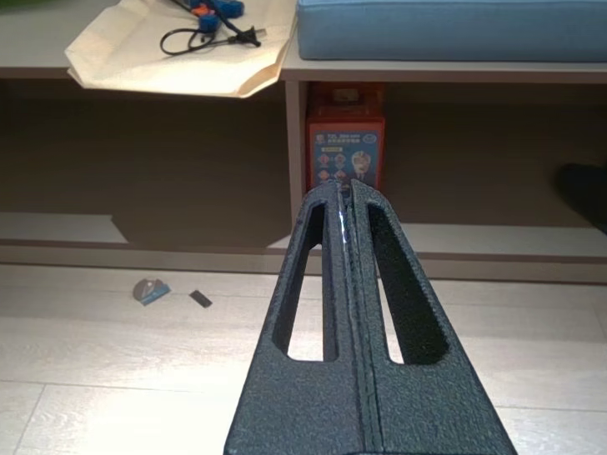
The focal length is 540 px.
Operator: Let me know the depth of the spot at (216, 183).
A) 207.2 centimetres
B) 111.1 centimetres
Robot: B)
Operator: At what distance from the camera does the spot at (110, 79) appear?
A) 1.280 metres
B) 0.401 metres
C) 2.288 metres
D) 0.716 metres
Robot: D)
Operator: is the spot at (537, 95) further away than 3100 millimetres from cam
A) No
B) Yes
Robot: A)
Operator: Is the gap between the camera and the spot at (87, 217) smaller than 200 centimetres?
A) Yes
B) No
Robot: A)
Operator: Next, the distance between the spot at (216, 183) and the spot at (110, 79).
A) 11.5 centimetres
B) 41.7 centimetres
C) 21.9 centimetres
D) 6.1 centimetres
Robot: B)
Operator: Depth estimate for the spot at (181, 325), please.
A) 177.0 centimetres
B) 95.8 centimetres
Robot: B)
